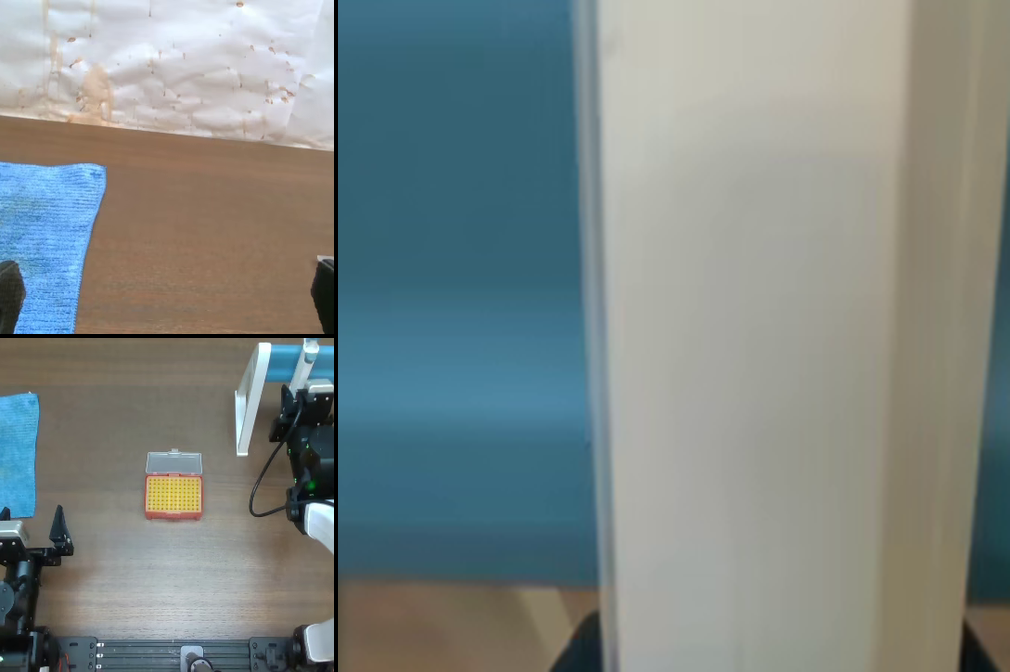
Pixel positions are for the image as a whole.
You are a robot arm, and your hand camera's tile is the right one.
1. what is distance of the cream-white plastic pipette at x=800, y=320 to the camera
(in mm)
Approximately 57 mm.
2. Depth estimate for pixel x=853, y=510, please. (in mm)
60 mm, roughly.
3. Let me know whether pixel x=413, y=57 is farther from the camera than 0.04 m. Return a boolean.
true
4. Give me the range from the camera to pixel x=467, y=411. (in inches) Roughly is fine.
It's about 3 in away.
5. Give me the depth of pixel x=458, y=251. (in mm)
Maybe 84 mm.
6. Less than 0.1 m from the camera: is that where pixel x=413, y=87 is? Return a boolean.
true
